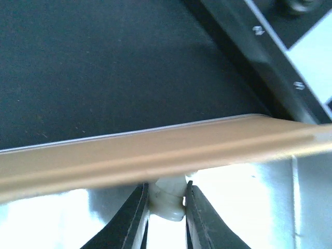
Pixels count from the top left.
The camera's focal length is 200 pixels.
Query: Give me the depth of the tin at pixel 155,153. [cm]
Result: approx. 5.8cm
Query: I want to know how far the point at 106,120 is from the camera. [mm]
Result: approx. 99mm
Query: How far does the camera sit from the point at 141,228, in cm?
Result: approx. 7.6cm
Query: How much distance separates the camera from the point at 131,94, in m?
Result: approx. 0.099m
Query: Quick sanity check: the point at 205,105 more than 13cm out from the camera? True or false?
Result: false
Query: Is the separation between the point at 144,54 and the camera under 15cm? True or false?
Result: true
